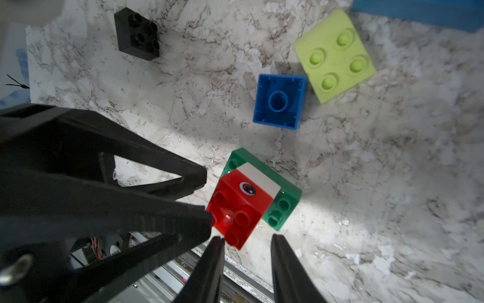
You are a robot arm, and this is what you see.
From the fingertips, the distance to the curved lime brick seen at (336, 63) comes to 11 cm.
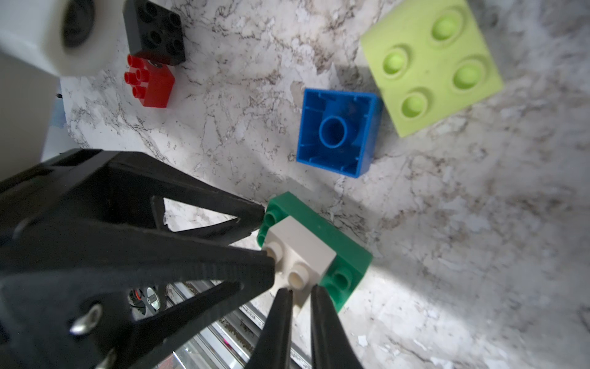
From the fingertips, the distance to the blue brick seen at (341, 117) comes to 8 cm.
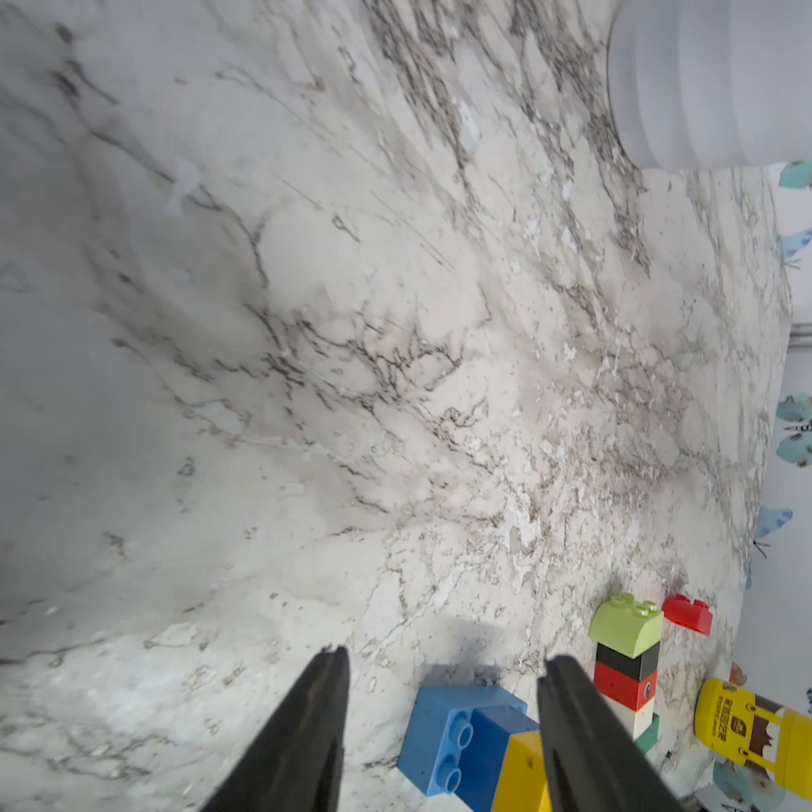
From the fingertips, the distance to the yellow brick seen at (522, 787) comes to 12 cm.
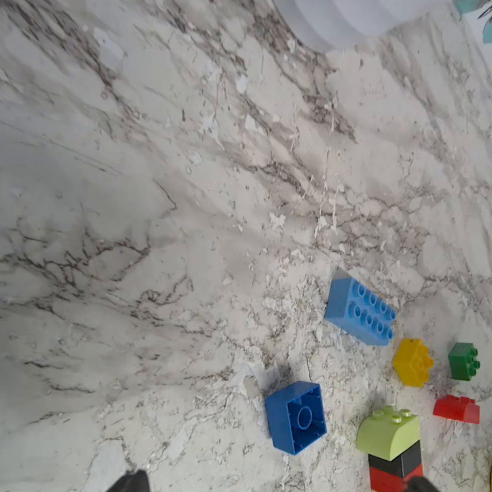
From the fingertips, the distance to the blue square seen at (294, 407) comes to 12 cm.
